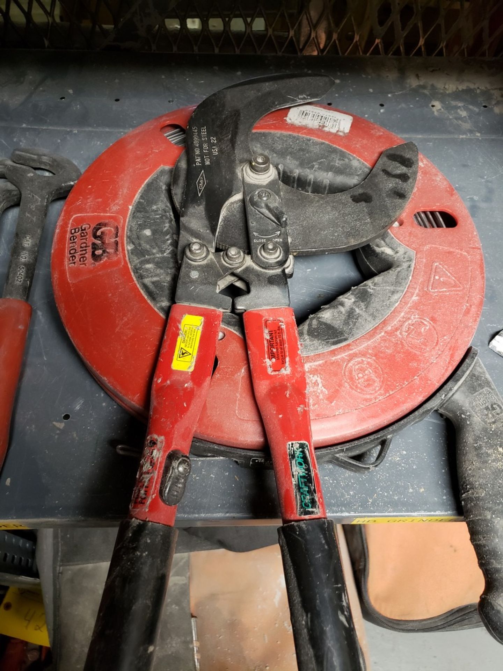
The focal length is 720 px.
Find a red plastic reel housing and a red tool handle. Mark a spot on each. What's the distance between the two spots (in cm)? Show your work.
Red plastic reel housing: pixel (336, 372), depth ≈ 47.5 cm
Red tool handle: pixel (284, 410), depth ≈ 44.2 cm
Difference in the image plane ≈ 4.2 cm
Depth difference = 47.5 − 44.2 = 3.3 cm
Distance = √(difference in the image plane² + depth difference²) = √(4.2² + 3.3²) = 5.3 cm
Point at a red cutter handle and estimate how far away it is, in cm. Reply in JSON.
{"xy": [176, 409], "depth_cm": 43.7}
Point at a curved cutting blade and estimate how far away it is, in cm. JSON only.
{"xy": [231, 145], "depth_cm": 52.9}
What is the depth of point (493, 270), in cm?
58.6
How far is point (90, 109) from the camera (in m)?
0.67
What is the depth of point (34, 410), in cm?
52.7
